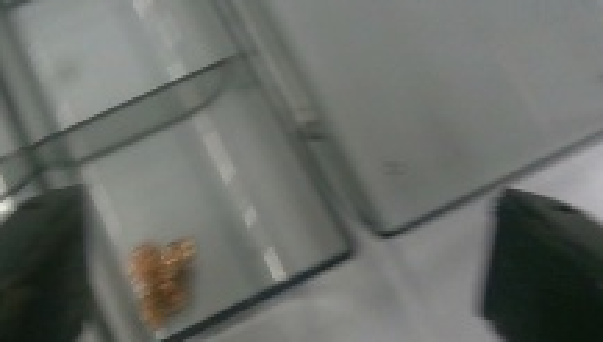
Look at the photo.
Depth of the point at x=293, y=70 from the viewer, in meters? Around 0.192 m.
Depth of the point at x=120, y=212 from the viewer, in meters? Around 0.172 m.
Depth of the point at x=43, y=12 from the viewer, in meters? Around 0.185 m.
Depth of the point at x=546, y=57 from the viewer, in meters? Around 0.205 m.
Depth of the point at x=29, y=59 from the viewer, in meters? Around 0.181 m.
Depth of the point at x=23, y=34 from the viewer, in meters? Around 0.183 m.
